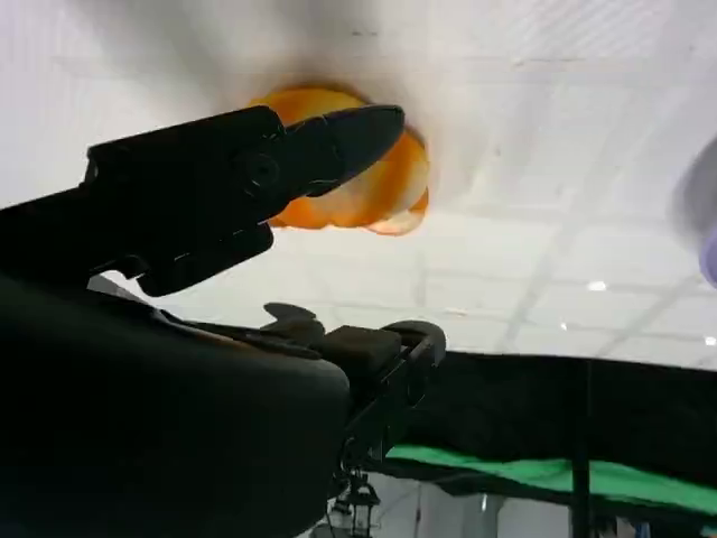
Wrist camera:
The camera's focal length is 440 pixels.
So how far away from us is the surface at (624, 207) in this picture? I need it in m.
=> 0.222 m, roughly.
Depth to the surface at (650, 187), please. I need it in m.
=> Depth: 0.206 m.
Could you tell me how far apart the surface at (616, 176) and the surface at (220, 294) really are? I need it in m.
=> My estimate is 0.374 m.
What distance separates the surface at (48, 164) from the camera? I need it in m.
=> Close to 0.291 m.
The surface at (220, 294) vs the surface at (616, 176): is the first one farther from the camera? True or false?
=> True.
